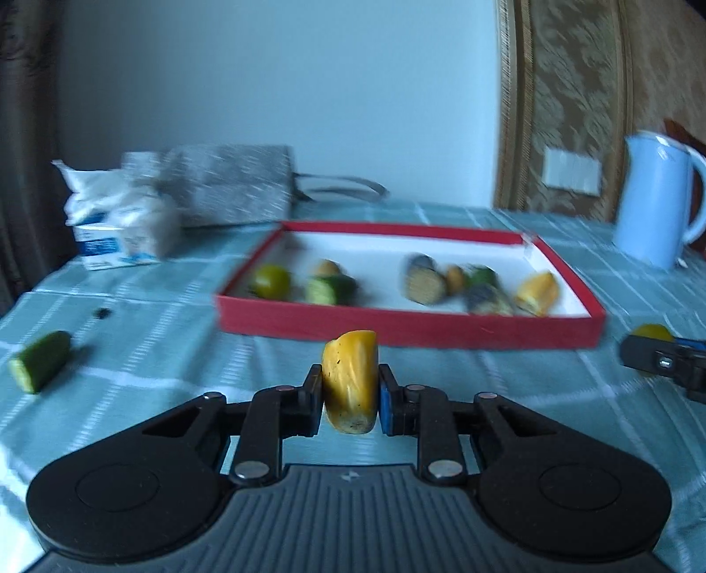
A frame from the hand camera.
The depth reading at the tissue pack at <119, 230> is 337mm.
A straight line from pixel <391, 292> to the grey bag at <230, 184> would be 315mm long.
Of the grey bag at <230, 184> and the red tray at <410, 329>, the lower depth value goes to the red tray.
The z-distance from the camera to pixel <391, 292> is 308mm.
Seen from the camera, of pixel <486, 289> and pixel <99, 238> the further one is pixel <99, 238>.
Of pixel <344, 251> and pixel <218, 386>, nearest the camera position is pixel <218, 386>.
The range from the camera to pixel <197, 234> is 464mm.
